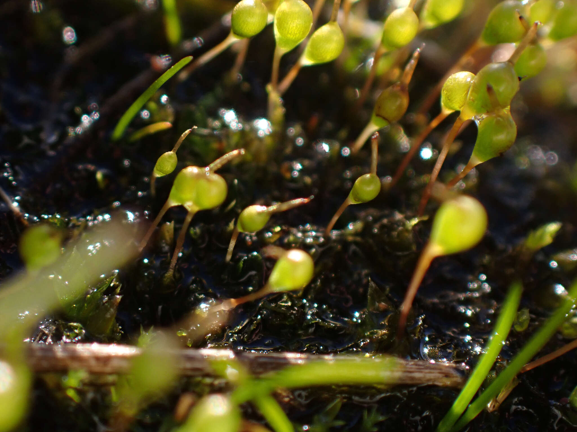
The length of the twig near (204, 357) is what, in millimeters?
It's about 12 millimetres long.
